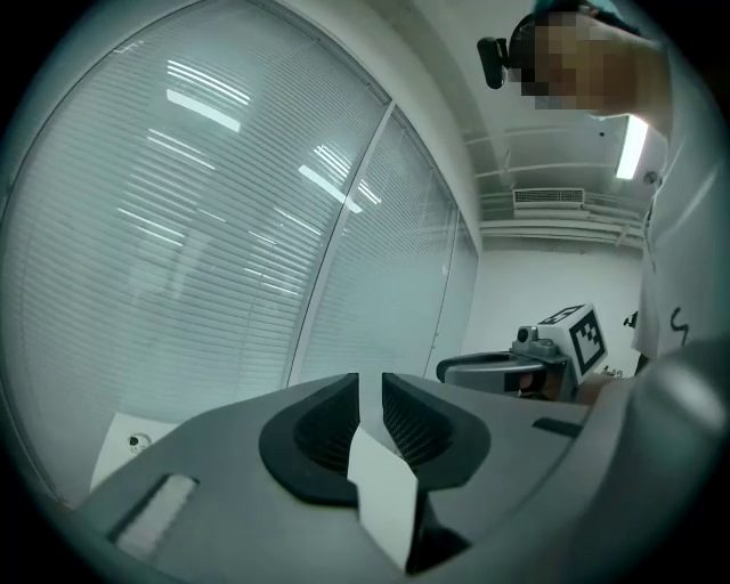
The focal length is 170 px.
quick q: point (305, 160) under 18cm from the cam?
Answer: No
quick q: point (324, 324) under 30cm from the cam?
Answer: No
quick q: point (249, 224) under 21cm from the cam?
Answer: No
quick q: point (227, 398) under 30cm from the cam?
Answer: No
quick q: point (371, 140) under 27cm from the cam?
Answer: No
